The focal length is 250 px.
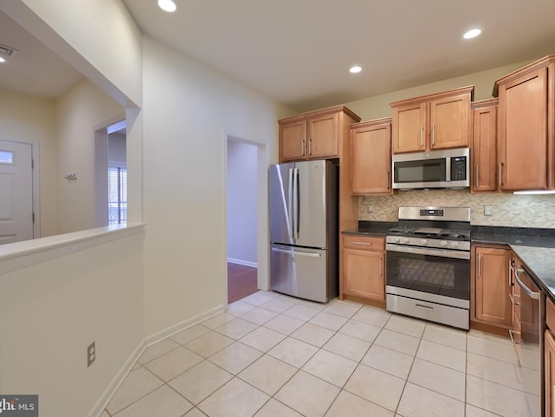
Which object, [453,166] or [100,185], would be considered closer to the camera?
[453,166]

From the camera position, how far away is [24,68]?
2.82 metres

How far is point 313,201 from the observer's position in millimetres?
3162

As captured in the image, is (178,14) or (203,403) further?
(178,14)

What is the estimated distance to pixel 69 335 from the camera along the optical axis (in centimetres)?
137

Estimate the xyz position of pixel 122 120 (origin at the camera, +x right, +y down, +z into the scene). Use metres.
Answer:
(-1.69, -0.96, 2.77)

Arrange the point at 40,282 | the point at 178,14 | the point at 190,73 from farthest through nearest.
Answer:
the point at 190,73 > the point at 178,14 > the point at 40,282

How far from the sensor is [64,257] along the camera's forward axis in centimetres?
133

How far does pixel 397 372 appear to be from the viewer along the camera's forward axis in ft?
6.11

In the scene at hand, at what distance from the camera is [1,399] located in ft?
2.93

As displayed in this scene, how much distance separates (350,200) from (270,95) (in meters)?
1.86

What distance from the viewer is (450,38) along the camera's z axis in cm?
221

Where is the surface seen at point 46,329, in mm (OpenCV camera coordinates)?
(-1103, 578, 1219)

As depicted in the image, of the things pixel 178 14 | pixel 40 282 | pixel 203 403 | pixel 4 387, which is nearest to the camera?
pixel 4 387

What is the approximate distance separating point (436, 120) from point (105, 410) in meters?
3.73

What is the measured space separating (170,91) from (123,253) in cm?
156

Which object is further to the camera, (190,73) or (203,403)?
(190,73)

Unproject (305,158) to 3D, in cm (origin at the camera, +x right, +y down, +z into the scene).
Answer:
(40, -70, 349)

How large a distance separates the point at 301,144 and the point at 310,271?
1740 millimetres

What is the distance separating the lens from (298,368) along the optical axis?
6.33 ft

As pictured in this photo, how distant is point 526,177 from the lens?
84.9 inches

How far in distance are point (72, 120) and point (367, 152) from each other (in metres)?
3.91

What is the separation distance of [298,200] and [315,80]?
4.95 ft
